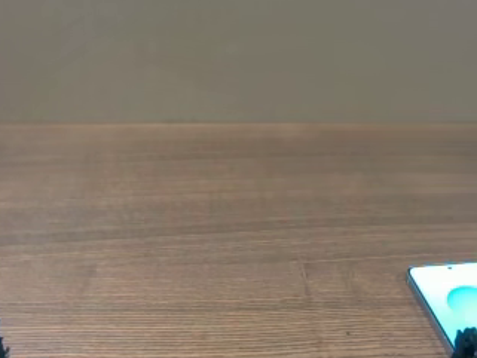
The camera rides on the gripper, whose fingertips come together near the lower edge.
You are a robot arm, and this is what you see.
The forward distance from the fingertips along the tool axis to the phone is 206 mm.
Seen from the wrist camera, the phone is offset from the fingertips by 163 mm to the right.
